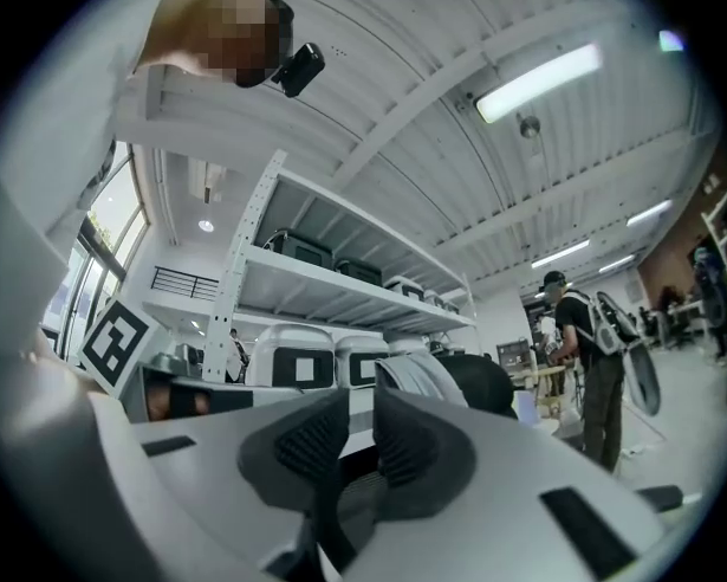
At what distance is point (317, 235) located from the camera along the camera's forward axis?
1.05 m

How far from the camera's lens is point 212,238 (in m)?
5.02

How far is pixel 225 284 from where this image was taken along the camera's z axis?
38.3cm

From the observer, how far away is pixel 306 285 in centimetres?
66.4

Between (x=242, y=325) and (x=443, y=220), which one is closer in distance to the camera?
(x=443, y=220)

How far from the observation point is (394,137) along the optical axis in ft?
4.37

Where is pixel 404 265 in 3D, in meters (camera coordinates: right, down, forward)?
(0.329, -0.204, 1.397)

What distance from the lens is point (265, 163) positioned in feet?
4.06

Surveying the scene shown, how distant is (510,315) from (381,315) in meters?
4.62

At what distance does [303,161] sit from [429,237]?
6.767 feet

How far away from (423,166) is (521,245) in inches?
103.89

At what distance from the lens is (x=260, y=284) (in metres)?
0.64

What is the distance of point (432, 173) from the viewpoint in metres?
1.67

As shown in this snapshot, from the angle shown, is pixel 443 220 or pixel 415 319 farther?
pixel 443 220

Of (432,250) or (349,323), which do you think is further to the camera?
(432,250)

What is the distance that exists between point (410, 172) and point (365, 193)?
548 millimetres

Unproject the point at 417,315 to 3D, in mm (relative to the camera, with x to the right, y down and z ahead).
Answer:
(360, 160, 1147)
